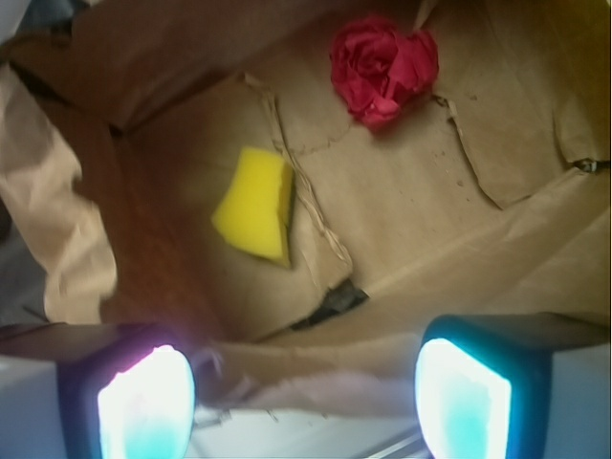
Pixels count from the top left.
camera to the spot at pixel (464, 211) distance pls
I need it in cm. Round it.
about 21 centimetres

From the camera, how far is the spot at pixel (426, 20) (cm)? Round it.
about 20 centimetres

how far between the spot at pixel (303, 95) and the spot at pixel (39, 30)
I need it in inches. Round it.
about 6 inches

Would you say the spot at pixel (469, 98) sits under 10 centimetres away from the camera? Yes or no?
no

